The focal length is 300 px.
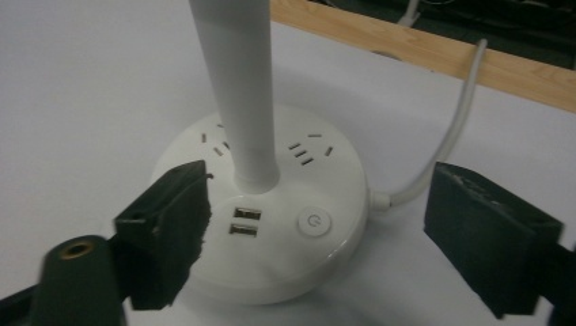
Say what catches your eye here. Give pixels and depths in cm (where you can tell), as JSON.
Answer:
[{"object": "round power button", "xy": [313, 222], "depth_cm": 14.0}, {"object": "white cord", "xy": [448, 139]}]

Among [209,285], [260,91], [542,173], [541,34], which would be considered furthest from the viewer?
[541,34]

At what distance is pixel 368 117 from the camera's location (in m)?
0.224

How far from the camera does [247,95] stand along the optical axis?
0.105m

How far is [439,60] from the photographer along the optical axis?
0.300 meters

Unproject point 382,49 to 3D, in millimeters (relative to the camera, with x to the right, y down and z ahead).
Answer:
(101, -120, 313)

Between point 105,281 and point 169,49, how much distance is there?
0.273m

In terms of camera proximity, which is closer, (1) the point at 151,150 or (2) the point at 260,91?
(2) the point at 260,91

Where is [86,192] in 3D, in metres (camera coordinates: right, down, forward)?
(-0.128, 0.019, 0.186)

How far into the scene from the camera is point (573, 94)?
268 millimetres

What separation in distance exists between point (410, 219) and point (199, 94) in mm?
183

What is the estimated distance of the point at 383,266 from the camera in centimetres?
15.8

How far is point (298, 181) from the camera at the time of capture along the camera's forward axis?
0.507 feet

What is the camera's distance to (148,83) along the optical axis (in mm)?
249

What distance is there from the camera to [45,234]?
6.68 inches

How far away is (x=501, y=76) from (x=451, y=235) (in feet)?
0.914

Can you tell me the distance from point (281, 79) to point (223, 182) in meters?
0.129

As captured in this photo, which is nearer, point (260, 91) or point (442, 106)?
point (260, 91)
